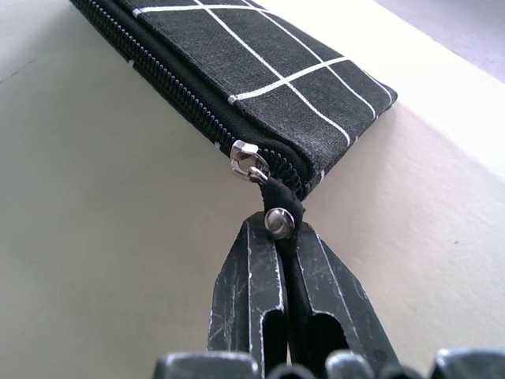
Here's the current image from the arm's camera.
[request] Looking at this photo, what's the depth of the metal zipper slider?
[reply] 0.089 m
[request] How wide is the metal zipper slider, so I know how far to open the claw?
[reply] 0.012 m
